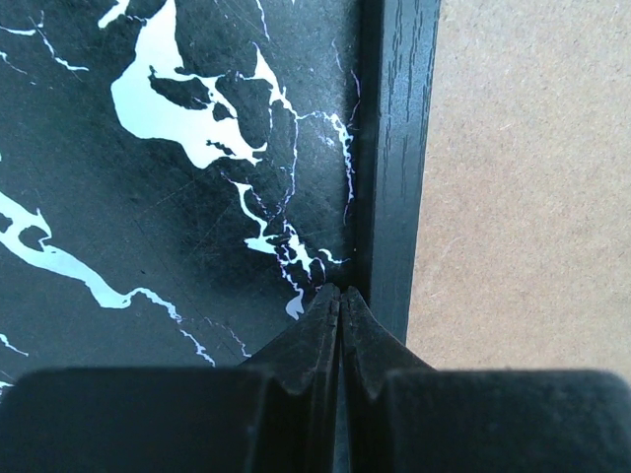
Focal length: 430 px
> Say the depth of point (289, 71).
4.5 inches
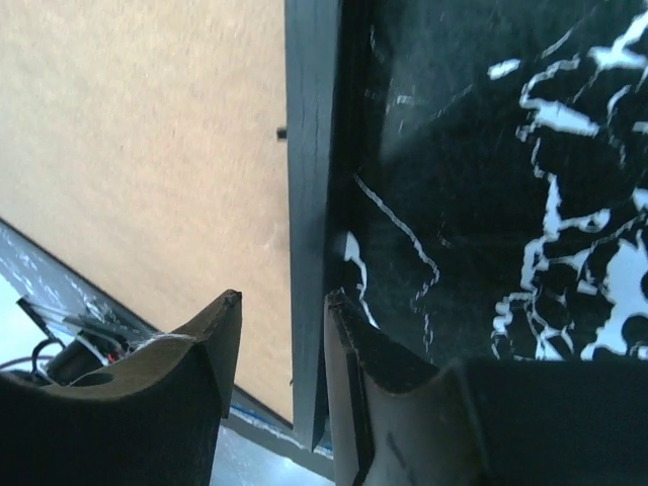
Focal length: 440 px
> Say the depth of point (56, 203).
11.2 inches
